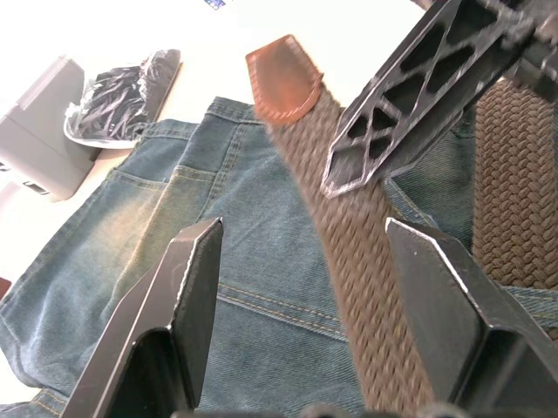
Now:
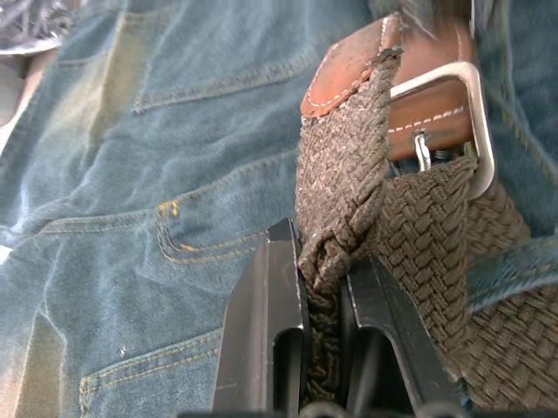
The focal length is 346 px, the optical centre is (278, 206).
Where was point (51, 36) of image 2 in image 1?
[125, 139]
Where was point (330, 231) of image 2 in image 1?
moved
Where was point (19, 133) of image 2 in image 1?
[65, 233]
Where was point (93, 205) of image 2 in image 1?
hidden
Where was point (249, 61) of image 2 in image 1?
[293, 297]
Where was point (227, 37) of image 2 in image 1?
[278, 247]
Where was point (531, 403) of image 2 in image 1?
out of view
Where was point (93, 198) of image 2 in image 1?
hidden
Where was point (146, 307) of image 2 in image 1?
out of view
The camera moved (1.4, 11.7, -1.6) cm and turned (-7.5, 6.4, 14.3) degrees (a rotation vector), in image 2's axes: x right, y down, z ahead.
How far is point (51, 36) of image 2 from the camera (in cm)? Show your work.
Same point in image 1: (125, 139)
Lens distortion: small
Corrected for the turn = (125, 139) rotated by (7.5, -6.4, -14.3) degrees = (52, 135)
Parallax in y = 135 - 36 = 99 px
Pixels from centre = 135 - 206 = -71 px
Depth = (focal length · move down - pixels from centre · move ahead) / parallax = (346 · 11.7 - (-71) · (-1.6)) / 99 = (4048.2 - 113.6) / 99 = 3934.6 / 99 = 39.7 cm
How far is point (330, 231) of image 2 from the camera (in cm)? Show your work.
Same point in image 1: it moved, so can't triangulate
Estimated depth ≈ 6.6 cm
